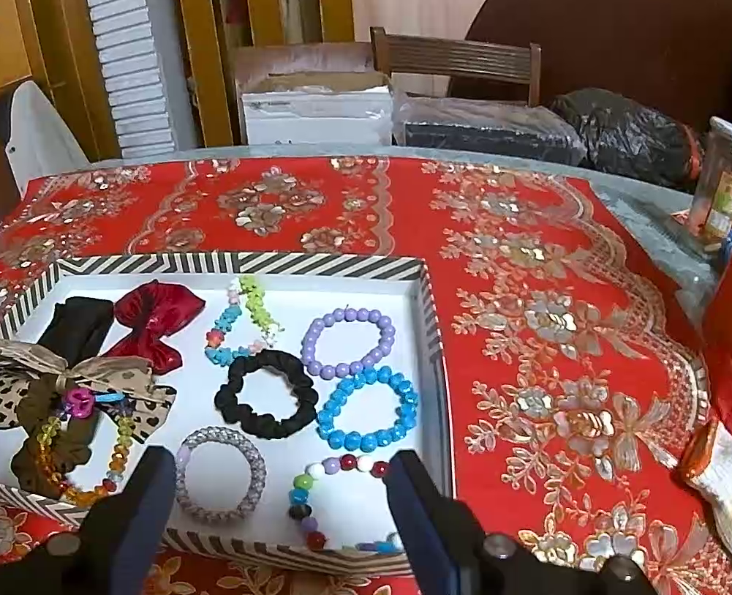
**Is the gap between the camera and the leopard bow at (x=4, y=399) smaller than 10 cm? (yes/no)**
No.

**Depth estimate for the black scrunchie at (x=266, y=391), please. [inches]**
Roughly 11 in.

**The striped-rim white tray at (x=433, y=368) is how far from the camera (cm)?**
I'd estimate 28 cm.

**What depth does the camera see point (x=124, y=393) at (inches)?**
10 in or so.

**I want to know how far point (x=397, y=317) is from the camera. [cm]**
Somewhere near 34 cm.

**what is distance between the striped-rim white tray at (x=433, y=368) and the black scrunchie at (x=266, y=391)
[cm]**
Close to 11 cm.

